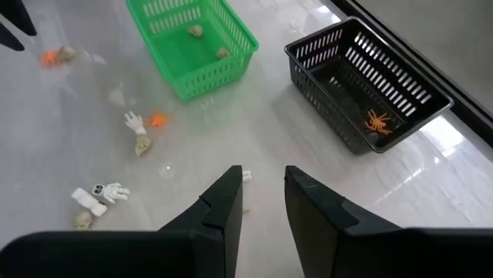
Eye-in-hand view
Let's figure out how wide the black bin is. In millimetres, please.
Around 156 millimeters across.
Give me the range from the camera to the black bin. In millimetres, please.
Depth: 333 millimeters.
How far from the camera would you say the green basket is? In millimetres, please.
About 269 millimeters.
